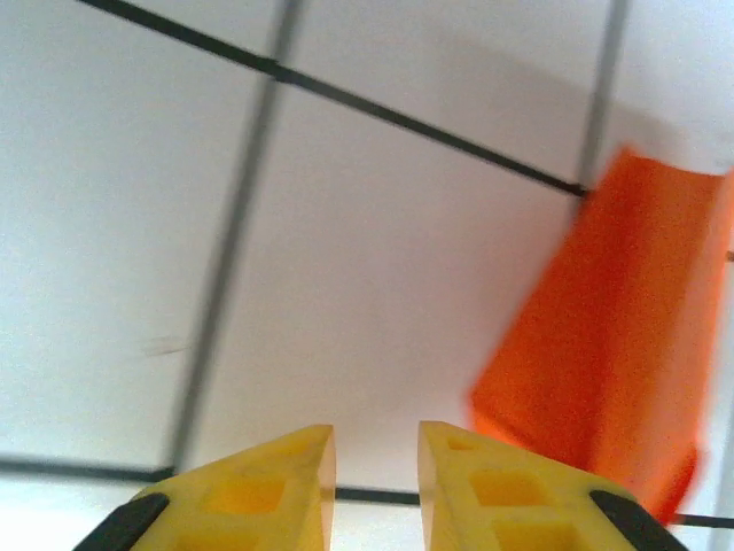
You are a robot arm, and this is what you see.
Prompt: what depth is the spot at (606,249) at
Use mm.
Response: 148 millimeters

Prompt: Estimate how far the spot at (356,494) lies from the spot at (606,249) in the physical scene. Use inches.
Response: 4.3 inches

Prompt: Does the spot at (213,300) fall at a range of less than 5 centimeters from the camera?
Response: No

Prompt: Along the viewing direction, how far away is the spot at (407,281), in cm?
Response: 12.4 centimeters

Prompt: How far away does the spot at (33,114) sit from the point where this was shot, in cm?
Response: 9.3 centimeters

